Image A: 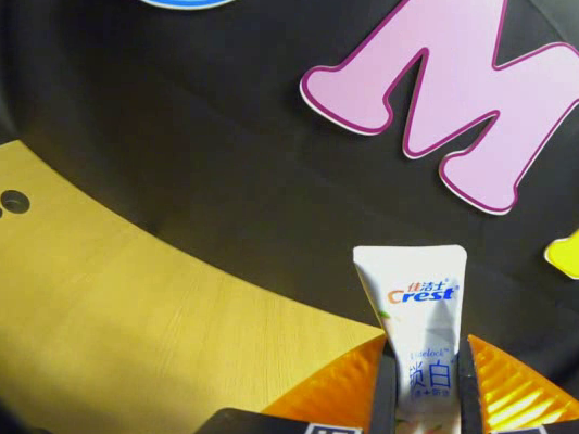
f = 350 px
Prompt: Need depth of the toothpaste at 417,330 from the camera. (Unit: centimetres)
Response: 11.0cm

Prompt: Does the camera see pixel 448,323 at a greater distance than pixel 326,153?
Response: no

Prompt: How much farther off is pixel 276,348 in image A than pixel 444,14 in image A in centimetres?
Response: 12.4cm

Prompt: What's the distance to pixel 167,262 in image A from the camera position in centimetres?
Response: 49.5cm

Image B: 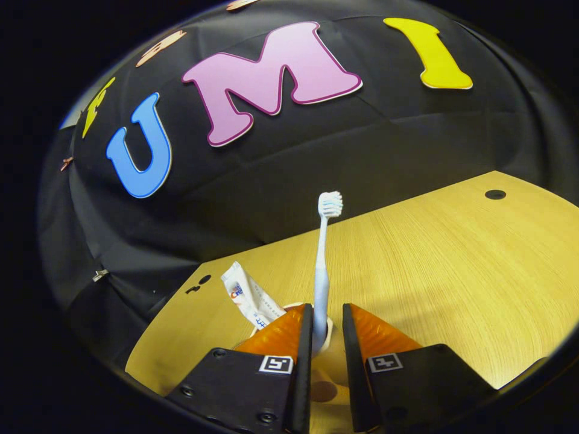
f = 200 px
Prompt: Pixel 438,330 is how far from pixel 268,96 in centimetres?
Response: 49.9cm

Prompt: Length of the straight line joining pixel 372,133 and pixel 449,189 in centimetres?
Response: 25.1cm

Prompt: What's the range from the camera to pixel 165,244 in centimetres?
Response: 63.2cm

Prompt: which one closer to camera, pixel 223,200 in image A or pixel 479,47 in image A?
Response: pixel 479,47 in image A

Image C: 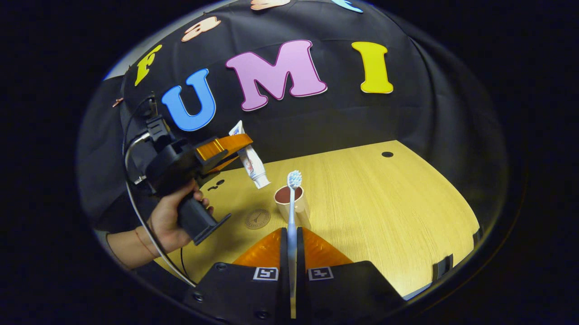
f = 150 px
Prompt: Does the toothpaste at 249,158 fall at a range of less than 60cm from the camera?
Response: yes

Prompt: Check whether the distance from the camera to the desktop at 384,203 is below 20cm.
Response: no

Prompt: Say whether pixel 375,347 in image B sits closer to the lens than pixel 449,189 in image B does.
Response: yes

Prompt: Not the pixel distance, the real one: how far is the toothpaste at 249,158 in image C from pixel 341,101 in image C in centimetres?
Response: 47.7cm

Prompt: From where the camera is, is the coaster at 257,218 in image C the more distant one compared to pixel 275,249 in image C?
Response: yes

